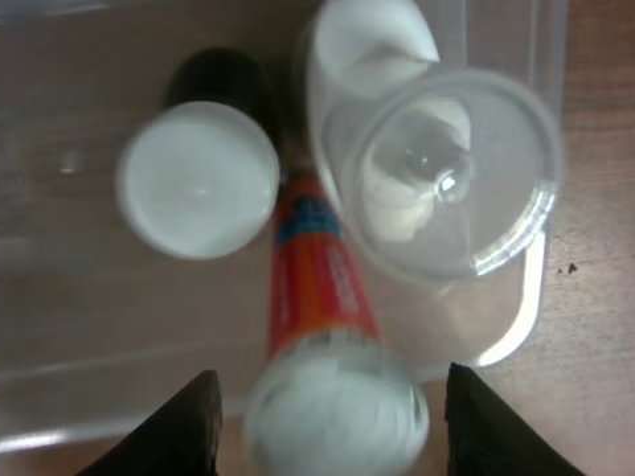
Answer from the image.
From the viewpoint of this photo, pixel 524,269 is 23.1 centimetres away.
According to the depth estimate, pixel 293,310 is 8.8 centimetres from the camera.
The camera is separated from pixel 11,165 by 18.9 centimetres.
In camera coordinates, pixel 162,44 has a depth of 17.7 centimetres.
